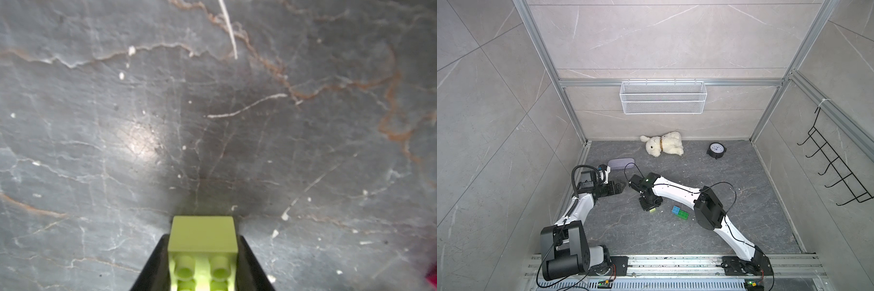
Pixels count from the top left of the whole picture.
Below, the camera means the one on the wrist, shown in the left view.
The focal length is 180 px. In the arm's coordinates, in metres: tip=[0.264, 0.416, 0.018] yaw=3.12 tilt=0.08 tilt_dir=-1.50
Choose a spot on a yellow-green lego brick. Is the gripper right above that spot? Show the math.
Yellow-green lego brick: pixel (203, 230)
Going straight down, the gripper lands at: (206, 243)
Gap right in the picture ~ -0.001 m
Gap up in the picture ~ 0.013 m
Picture right, in the arm's axes = (cos(yaw), sin(yaw)) = (cos(3.12), sin(3.12)) = (-1.000, 0.022)
Picture up, in the arm's axes = (-sin(yaw), cos(yaw)) = (-0.022, -1.000)
Move = gap right * picture right + gap up * picture up = -0.001 * (-1.000, 0.022) + 0.013 * (-0.022, -1.000) = (0.001, -0.013) m
Goal = tip + move = (0.264, 0.416) + (0.001, -0.013) = (0.265, 0.403) m
Length of the move = sqrt(0.001**2 + (-0.013)**2) = 0.013 m
Lined up (within 0.02 m)? 0.013 < 0.02, so yes
